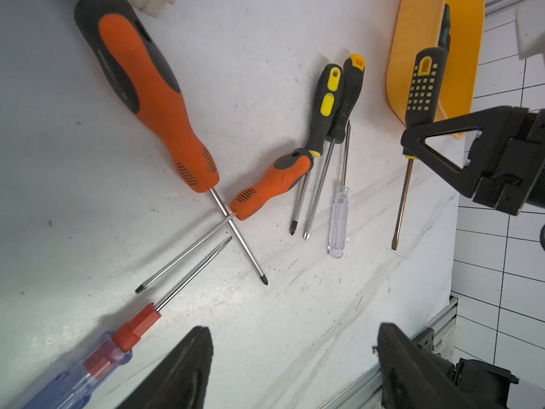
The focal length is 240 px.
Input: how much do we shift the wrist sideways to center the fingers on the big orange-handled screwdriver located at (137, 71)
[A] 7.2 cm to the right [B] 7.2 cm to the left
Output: B
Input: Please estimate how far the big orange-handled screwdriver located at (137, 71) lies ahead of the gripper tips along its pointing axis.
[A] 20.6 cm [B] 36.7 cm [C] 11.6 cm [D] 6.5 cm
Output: D
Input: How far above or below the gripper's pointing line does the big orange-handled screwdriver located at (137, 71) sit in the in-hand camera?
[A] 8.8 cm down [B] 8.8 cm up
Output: B
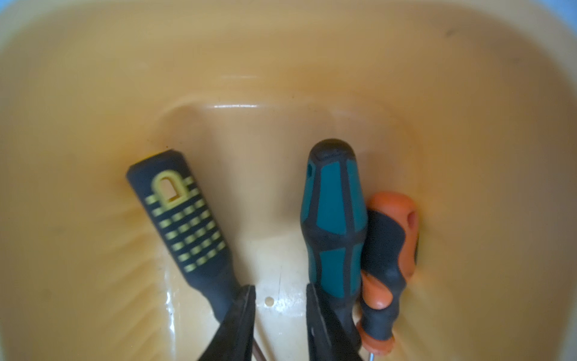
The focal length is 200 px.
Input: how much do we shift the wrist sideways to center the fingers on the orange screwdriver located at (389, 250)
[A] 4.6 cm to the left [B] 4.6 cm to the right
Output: B
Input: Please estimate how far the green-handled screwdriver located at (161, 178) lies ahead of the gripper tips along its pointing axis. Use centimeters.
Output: 2.0 cm
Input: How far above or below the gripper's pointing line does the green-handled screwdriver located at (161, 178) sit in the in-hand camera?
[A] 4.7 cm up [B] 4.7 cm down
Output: A
